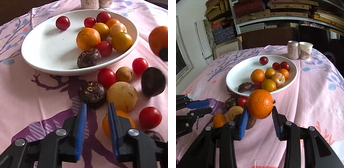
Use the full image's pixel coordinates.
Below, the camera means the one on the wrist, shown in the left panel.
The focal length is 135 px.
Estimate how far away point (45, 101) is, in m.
0.20
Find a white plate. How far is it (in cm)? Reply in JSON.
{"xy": [28, 52], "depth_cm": 25.4}
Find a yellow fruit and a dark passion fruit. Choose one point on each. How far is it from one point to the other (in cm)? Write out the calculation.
Yellow fruit: pixel (122, 96), depth ≈ 16.9 cm
Dark passion fruit: pixel (92, 92), depth ≈ 18.6 cm
Offset across the image ≈ 3.9 cm
Depth offset = 18.6 − 16.9 = 1.7 cm
Straight-line distance = √(offset across the image² + depth offset²) = √(3.9² + 1.7²) = 4.3 cm
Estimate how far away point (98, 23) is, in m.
0.27
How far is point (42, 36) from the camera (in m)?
0.32
